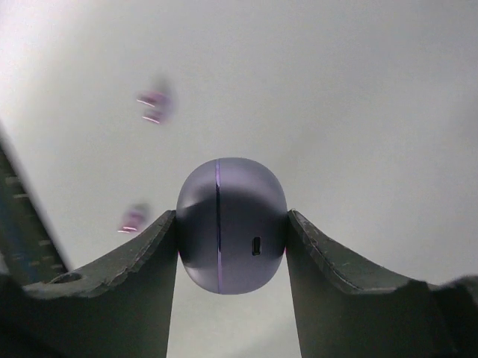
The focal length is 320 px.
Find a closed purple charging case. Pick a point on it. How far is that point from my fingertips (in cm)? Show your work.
Where the fingertips would meet: at (233, 217), depth ≈ 14.9 cm
Closed purple charging case: at (232, 224), depth ≈ 12.4 cm
Ahead = object depth - fingertip depth = 12.4 - 14.9 = -2.5 cm
Right of the fingertips ≈ 0.0 cm
Down from the fingertips ≈ 0.0 cm
Straight-line distance = √(ahead² + right² + down²) = √((-2.5)² + 0.0² + 0.0²) = 2.5 cm
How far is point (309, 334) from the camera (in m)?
0.104
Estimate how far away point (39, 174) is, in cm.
43.1
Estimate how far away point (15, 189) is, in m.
0.458
